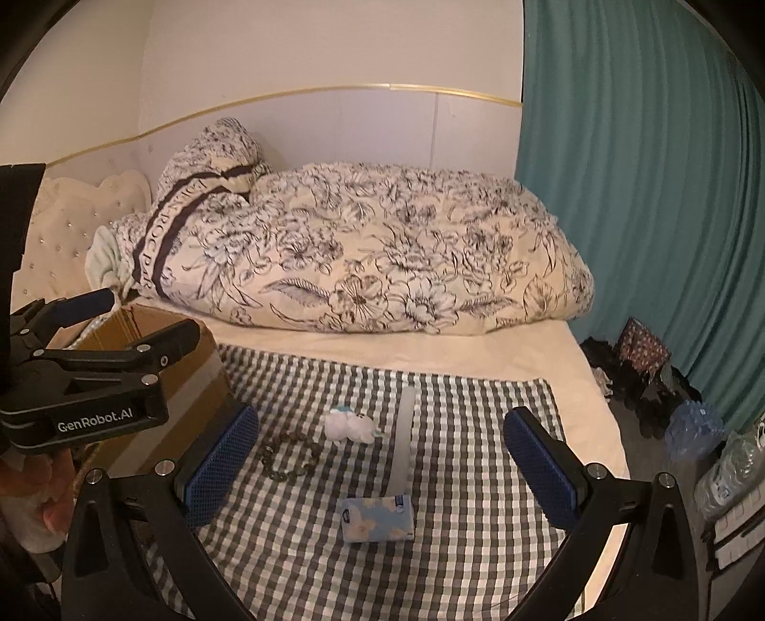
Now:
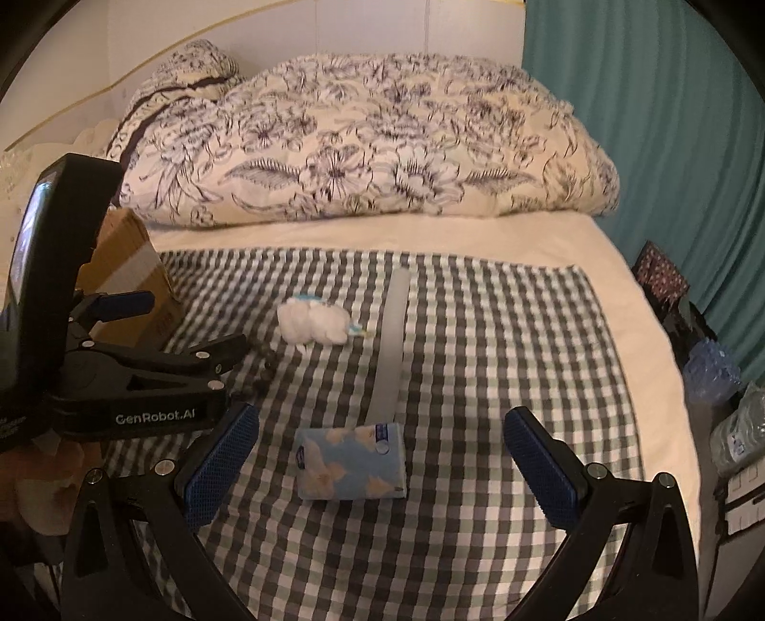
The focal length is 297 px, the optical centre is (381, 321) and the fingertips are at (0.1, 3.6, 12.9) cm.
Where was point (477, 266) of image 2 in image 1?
[465, 383]
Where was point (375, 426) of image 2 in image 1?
[394, 497]
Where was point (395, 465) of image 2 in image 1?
[408, 520]
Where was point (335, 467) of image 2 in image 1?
[369, 521]
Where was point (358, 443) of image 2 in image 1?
[384, 507]
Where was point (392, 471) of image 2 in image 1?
[406, 523]
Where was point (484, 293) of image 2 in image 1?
[468, 404]
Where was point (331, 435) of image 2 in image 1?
[366, 502]
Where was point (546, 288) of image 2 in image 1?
[516, 398]
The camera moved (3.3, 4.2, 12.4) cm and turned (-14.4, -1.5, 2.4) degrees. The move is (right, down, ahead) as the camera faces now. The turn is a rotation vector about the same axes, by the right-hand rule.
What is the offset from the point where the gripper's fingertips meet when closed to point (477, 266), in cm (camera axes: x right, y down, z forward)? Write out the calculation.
Match in image 1: (465, 383)
Lens distortion: too large to triangulate
Estimated depth: about 32.9 cm
Right of the camera: about 11.2 cm
Down from the camera: about -6.4 cm
Offset = (right, down, depth) - fingertips = (11.2, -6.4, 32.9) - (0.1, 3.6, 12.9) = (11.1, -10.0, 20.0) cm
Is that point where the fingertips would close? no
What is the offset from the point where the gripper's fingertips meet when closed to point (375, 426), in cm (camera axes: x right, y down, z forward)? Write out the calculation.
Match in image 1: (394, 497)
Lens distortion: too large to triangulate
Estimated depth: about 19.2 cm
Right of the camera: about -0.4 cm
Down from the camera: about 7.2 cm
Offset = (right, down, depth) - fingertips = (-0.4, 7.2, 19.2) - (0.1, 3.6, 12.9) = (-0.5, 3.6, 6.3) cm
Is that point where the fingertips would close? no
